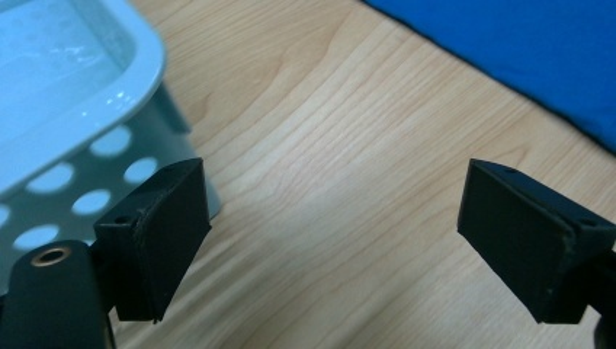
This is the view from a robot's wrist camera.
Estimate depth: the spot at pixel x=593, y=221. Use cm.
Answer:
6.3 centimetres.
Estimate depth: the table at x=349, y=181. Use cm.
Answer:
14.6 centimetres.
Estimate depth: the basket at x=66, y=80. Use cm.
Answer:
20.0 centimetres.
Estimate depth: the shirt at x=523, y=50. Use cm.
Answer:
18.1 centimetres.
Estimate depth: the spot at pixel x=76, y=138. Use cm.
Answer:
7.3 centimetres.
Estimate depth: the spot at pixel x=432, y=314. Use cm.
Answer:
11.6 centimetres.
